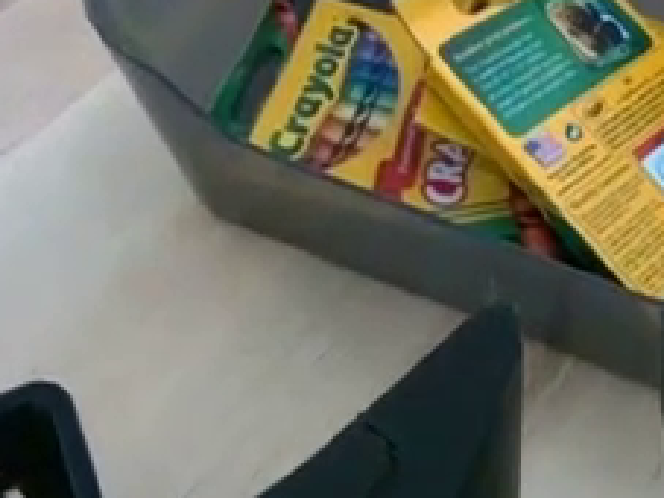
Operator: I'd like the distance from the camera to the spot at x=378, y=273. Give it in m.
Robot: Approximately 0.270 m.
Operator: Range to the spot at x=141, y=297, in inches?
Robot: Approximately 11.0 in.
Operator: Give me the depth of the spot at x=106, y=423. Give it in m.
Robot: Approximately 0.263 m.
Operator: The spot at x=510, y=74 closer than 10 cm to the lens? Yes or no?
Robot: No.
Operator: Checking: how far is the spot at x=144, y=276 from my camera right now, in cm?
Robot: Approximately 28.1 cm.
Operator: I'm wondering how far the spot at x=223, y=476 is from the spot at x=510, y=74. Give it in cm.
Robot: Approximately 12.9 cm.
